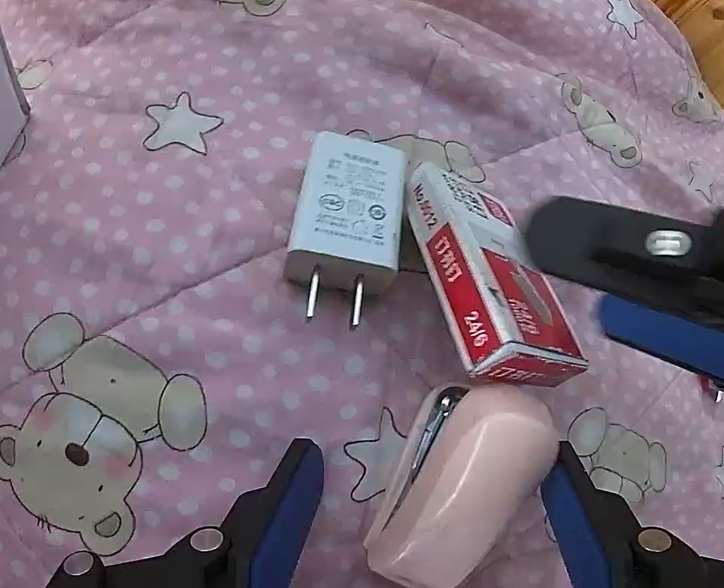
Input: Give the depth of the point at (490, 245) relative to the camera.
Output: 12.0 centimetres
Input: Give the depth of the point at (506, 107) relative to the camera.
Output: 17.5 centimetres
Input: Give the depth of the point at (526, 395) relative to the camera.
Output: 10.5 centimetres
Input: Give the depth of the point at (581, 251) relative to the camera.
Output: 9.0 centimetres
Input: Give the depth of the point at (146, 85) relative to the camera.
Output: 14.4 centimetres
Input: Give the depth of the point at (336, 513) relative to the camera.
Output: 11.8 centimetres
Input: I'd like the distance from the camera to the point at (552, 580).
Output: 12.5 centimetres
